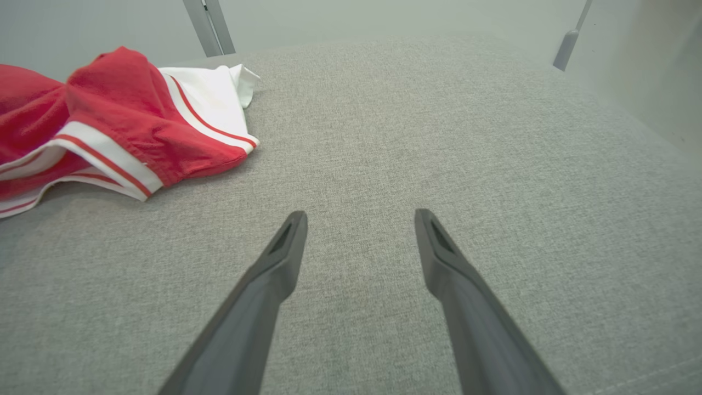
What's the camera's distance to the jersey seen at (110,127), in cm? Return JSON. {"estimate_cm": 15.3}
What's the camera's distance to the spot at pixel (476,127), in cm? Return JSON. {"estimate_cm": 22.3}
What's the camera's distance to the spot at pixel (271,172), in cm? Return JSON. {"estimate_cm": 19.6}
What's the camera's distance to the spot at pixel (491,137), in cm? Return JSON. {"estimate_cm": 21.4}
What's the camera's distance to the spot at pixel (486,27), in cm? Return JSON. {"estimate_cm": 72.7}
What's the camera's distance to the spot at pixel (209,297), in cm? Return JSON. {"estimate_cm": 14.5}
